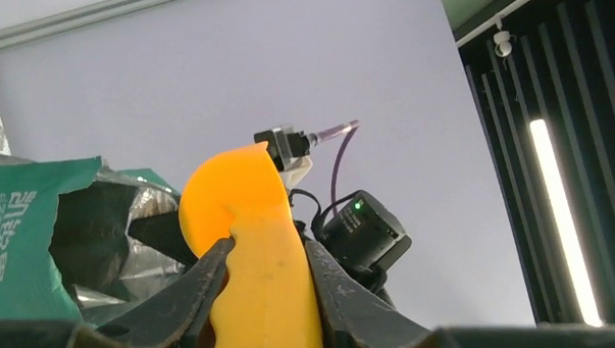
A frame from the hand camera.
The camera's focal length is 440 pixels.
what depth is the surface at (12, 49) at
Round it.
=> ~34 inches
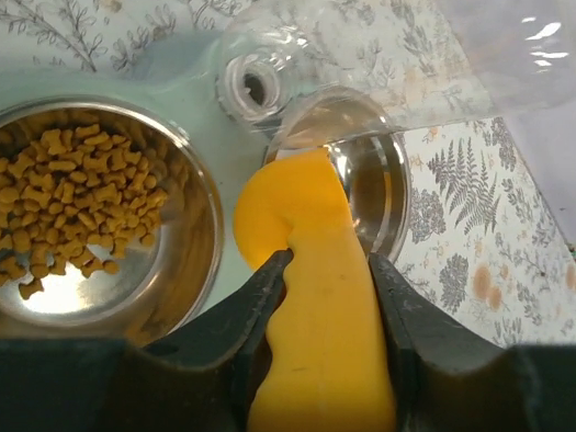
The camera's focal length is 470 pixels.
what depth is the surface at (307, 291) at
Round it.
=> ~4 inches
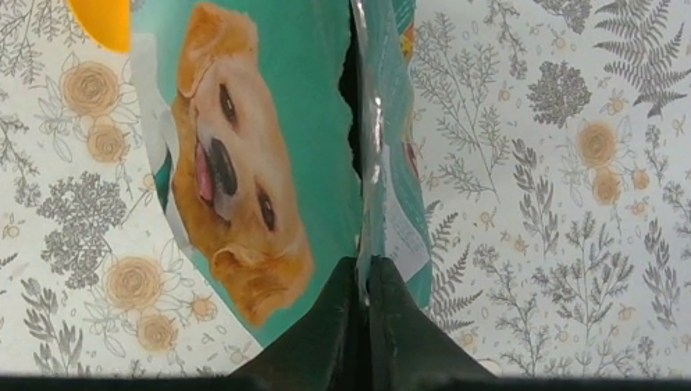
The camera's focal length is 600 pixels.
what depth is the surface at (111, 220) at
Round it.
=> ~18 inches
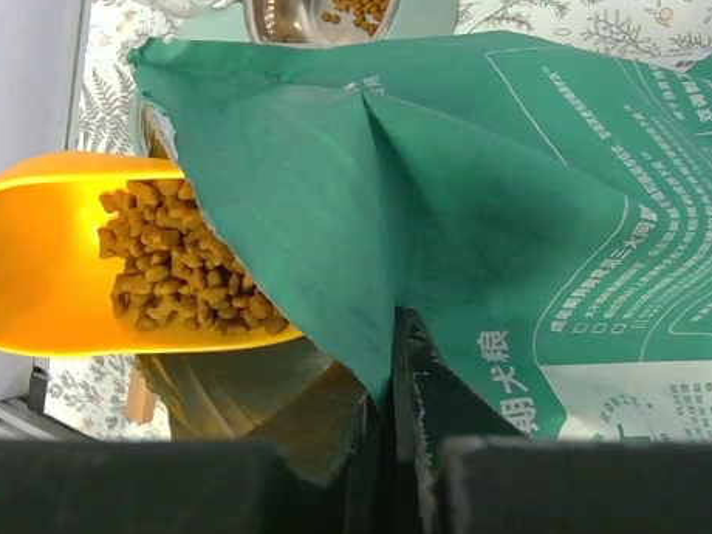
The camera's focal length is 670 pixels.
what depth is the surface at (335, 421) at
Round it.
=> ~3 inches
